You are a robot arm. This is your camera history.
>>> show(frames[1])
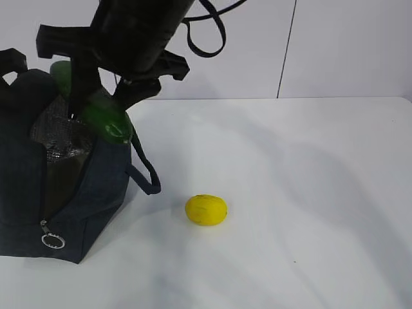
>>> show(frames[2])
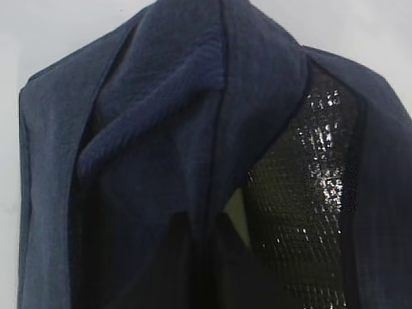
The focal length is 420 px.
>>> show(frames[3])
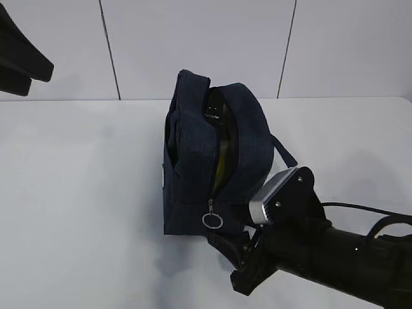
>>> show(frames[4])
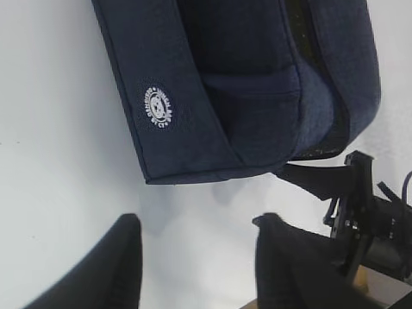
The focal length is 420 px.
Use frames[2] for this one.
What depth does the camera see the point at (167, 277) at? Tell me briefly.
0.085 m.
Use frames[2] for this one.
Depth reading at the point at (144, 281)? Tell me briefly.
Looks like 0.083 m.
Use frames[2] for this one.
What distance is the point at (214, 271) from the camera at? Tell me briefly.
0.093 m from the camera.
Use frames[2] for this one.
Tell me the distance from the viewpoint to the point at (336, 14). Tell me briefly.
It's about 0.365 m away.
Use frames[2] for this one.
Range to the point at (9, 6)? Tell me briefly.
It's about 0.268 m away.
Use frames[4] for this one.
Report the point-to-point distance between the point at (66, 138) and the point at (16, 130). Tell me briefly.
0.034 m or so.
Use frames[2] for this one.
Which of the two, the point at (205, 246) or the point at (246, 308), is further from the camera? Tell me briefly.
My answer is the point at (205, 246).
